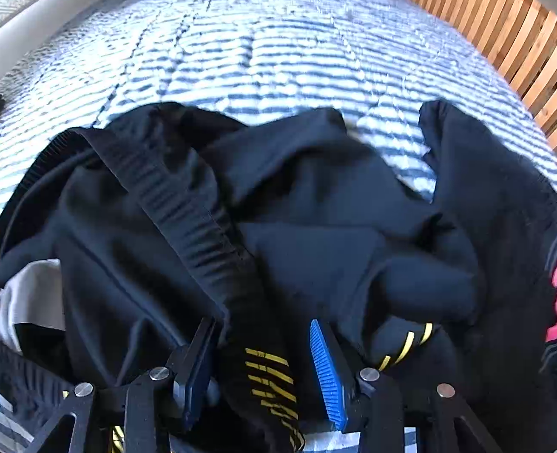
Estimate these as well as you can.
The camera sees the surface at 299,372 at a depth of 11.7 centimetres.
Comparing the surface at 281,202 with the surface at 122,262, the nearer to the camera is the surface at 122,262.
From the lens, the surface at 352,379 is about 6.7 centimetres away.
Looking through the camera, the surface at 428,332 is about 11.3 centimetres away.
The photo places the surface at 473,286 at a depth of 11.8 centimetres.
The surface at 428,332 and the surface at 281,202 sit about 11.1 centimetres from each other.
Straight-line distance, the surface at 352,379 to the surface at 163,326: 8.8 centimetres.
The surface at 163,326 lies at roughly 10.9 centimetres from the camera.
